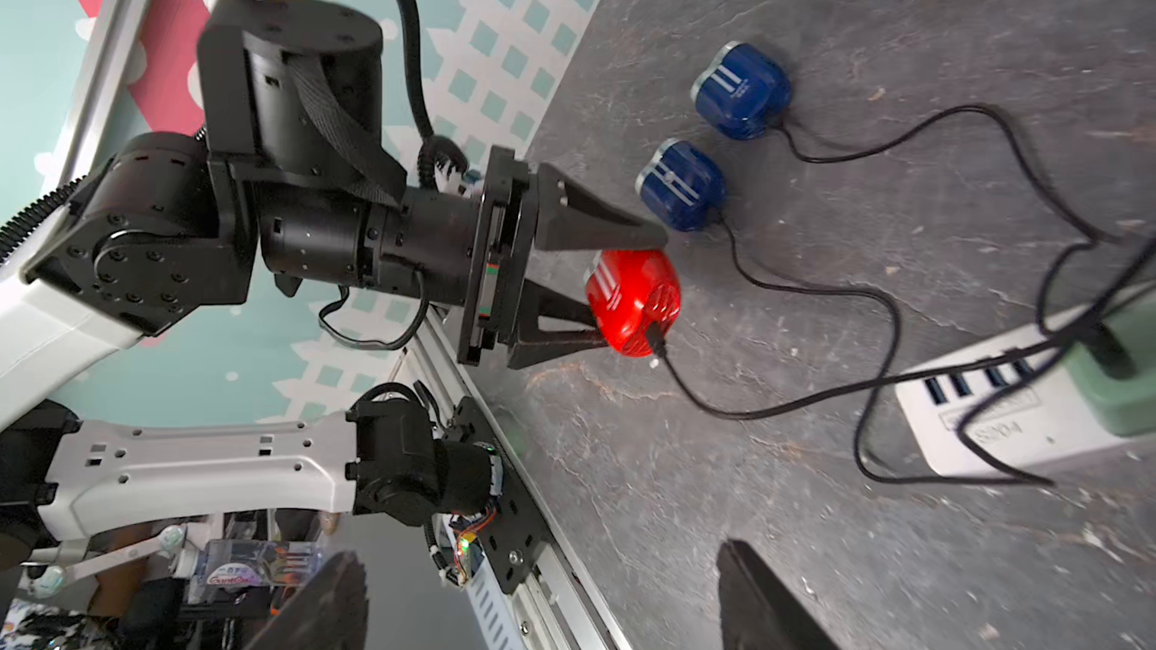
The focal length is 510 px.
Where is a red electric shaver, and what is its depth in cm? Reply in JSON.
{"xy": [632, 300], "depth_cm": 26.8}
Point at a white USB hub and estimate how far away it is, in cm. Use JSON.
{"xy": [988, 416], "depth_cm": 21.7}
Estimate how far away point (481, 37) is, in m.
0.655
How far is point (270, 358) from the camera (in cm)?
70.0
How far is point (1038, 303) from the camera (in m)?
0.236
